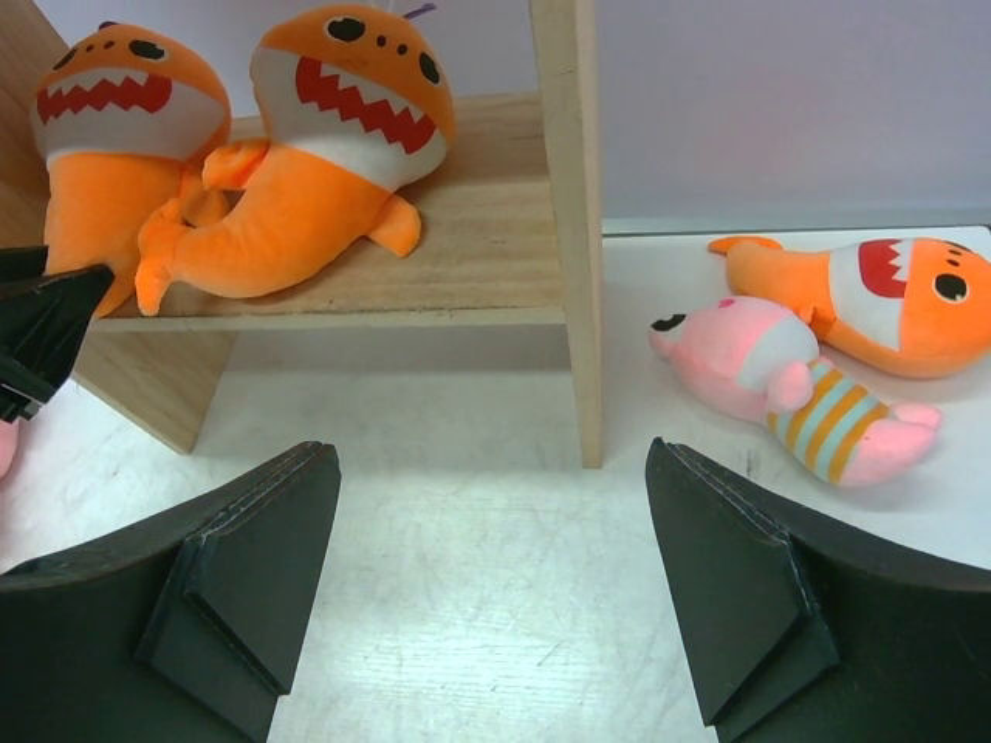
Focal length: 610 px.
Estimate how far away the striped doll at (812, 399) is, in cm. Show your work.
Physical span: about 17.9 cm
Opposite edges: (686, 316), (911, 465)
Apparent span = sqrt((911 - 686)^2 + (465 - 316)^2) = 270 px
Depth = focal length * physical span / apparent span = 610 * 17.9 / 270 = 40.4 cm
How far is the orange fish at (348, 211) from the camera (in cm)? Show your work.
Physical span: about 11.5 cm
Opposite edges: (239, 143), (411, 250)
Apparent span = sqrt((411 - 239)^2 + (250 - 143)^2) = 203 px
Depth = focal length * physical span / apparent span = 610 * 11.5 / 203 = 34.6 cm
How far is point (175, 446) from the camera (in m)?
0.565
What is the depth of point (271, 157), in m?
0.343
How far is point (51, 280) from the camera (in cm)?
32.1
